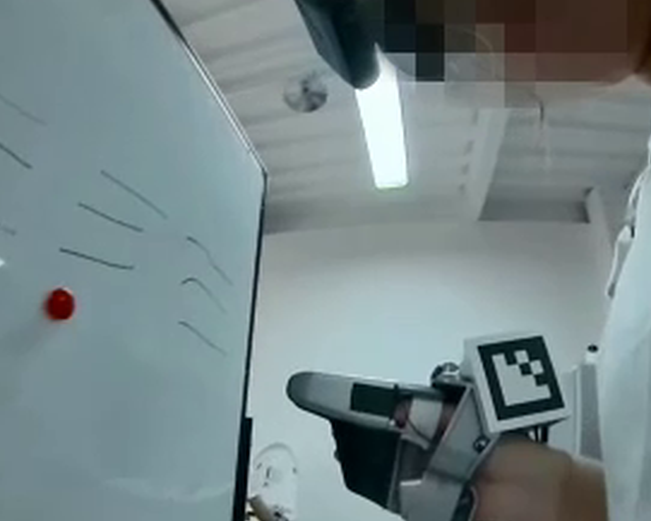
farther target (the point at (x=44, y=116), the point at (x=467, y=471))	The point at (x=44, y=116).
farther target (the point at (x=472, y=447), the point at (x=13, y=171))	The point at (x=13, y=171).
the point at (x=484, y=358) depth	22.8 cm.
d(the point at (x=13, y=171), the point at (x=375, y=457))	37.9 cm.
